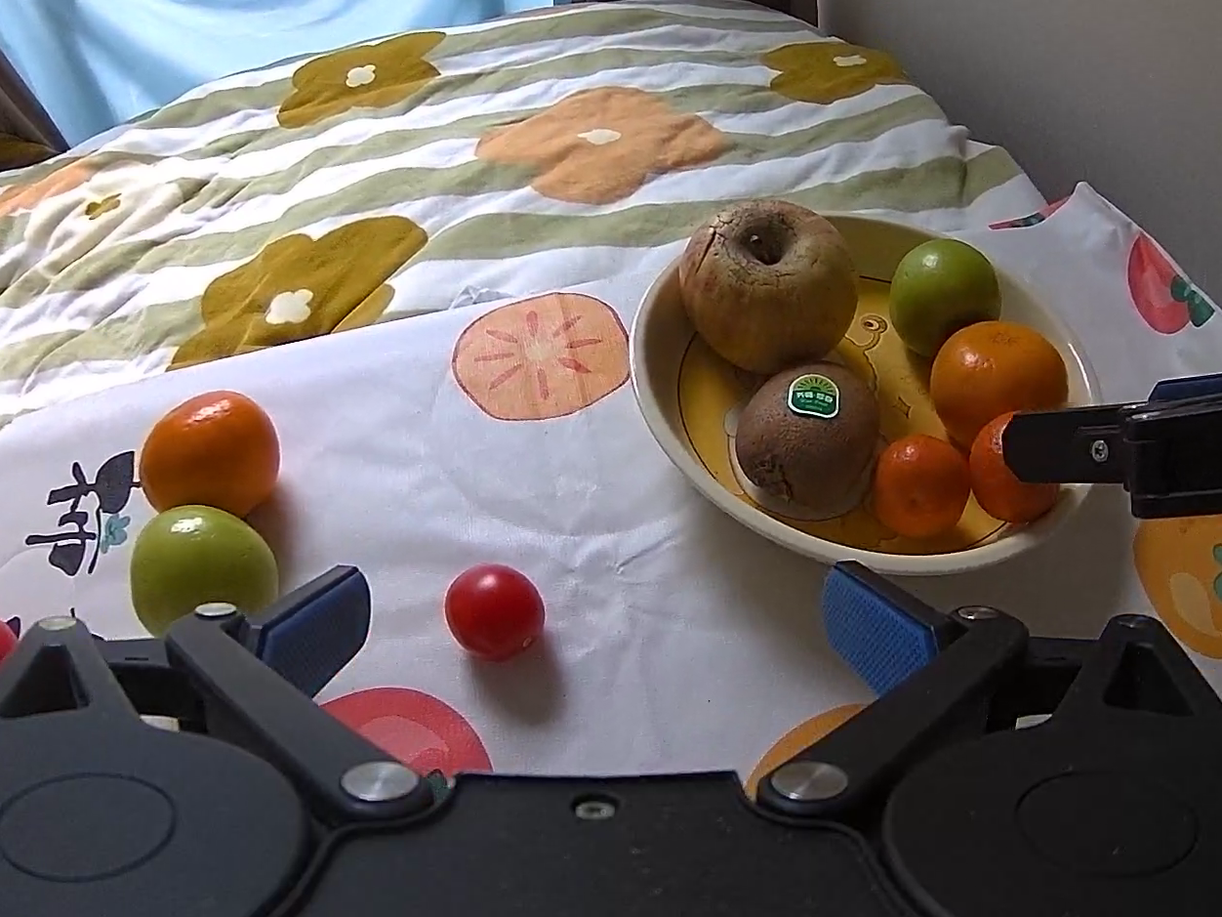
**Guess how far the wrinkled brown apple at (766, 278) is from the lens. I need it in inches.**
Roughly 11 inches.

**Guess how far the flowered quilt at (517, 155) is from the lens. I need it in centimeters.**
Roughly 83 centimeters.

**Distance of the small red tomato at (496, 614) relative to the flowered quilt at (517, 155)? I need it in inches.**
Roughly 28 inches.

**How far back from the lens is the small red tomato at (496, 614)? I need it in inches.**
Roughly 9 inches.

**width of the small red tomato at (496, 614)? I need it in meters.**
Roughly 0.03 meters.

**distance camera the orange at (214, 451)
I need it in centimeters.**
Roughly 26 centimeters.

